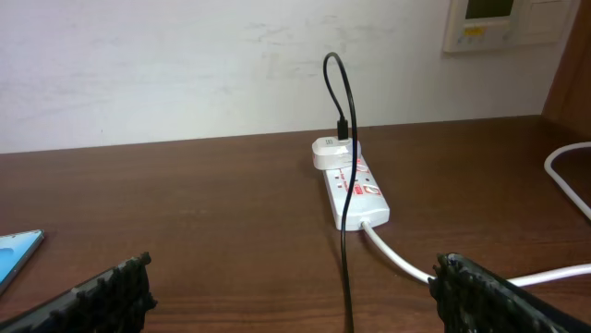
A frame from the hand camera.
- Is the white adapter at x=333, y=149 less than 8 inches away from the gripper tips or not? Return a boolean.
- False
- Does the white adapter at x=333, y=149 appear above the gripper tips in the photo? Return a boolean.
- True
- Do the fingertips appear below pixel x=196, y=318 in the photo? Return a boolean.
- False
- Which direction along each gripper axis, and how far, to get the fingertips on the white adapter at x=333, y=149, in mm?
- 55 millimeters right, 83 millimeters down and 322 millimeters forward
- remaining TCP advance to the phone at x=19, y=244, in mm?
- 211 millimeters
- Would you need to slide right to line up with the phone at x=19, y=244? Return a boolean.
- False
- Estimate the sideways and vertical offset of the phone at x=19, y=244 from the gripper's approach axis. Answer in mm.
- 329 millimeters left and 163 millimeters down
